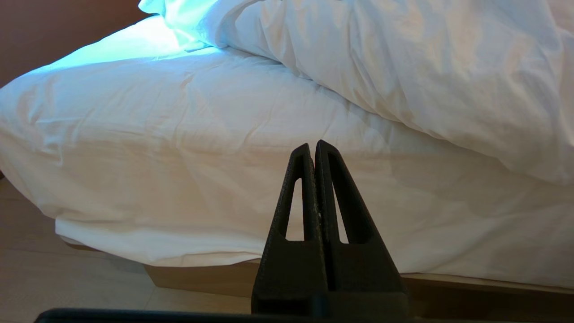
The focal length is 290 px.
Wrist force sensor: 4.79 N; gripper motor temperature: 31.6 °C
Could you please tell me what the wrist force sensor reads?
The wrist force sensor reads 4.79 N.
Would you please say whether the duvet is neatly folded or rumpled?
Rumpled
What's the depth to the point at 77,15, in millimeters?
In camera coordinates, the point at 77,15 has a depth of 1497 mm.
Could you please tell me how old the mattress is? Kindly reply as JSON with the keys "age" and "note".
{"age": null, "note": "The age of the mattress can't be told from the photo."}
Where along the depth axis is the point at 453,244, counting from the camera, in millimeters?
The distance from the camera to the point at 453,244 is 426 mm.
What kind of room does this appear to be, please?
A bedroom
